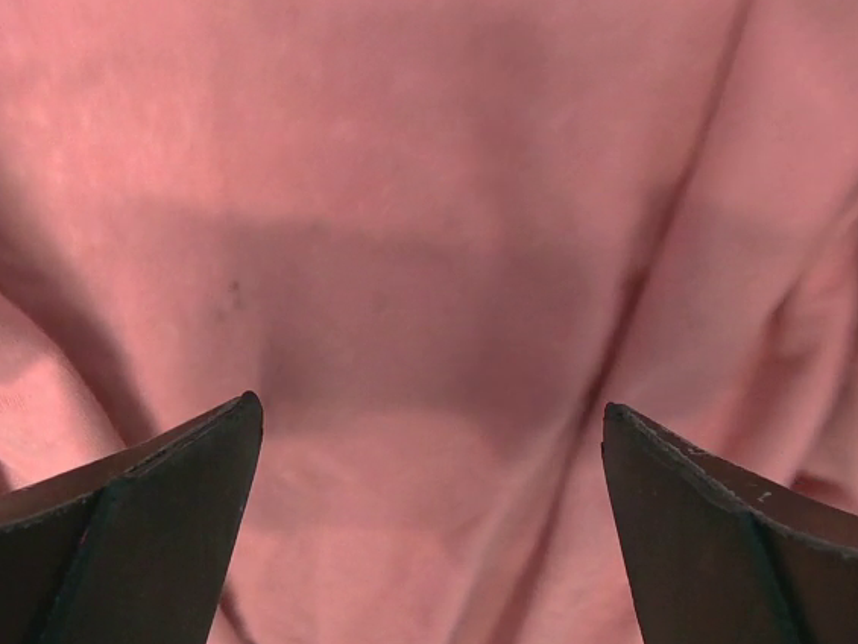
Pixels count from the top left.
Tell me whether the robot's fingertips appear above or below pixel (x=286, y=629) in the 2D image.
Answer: above
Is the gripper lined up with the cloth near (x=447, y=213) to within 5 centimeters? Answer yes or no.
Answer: yes
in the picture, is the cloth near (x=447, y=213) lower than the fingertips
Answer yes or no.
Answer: no
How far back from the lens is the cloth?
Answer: 14.3 centimeters
